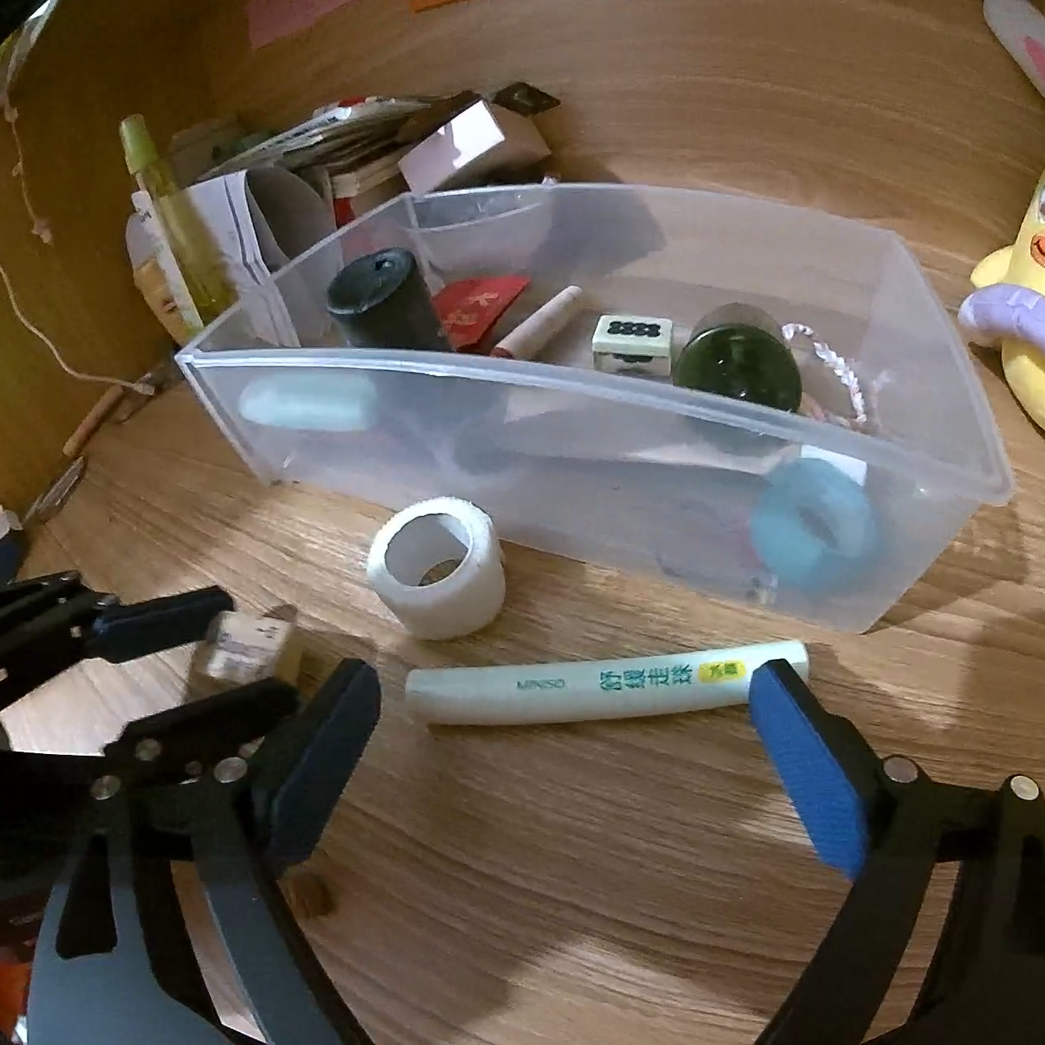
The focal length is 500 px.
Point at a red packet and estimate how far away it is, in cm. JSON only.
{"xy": [470, 306], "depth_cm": 22.4}
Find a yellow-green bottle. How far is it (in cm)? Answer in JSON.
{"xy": [193, 244], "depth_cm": 22.3}
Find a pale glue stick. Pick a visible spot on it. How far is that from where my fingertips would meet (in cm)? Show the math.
Where the fingertips would meet: pixel (566, 669), depth ≈ 12.9 cm
Pale glue stick: pixel (581, 690), depth ≈ 11.7 cm
Forward = object depth - fingertip depth = 11.7 - 12.9 = -1.2 cm
Right of the fingertips ≈ 0.4 cm
Down from the fingertips ≈ 0.2 cm
Distance = √(forward² + right² + down²) = √((-1.2)² + 0.4² + 0.2²) = 1.3 cm
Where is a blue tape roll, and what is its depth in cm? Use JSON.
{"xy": [813, 527], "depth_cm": 10.1}
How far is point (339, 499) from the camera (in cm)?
18.9
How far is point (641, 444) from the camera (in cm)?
10.1
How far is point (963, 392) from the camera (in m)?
0.088
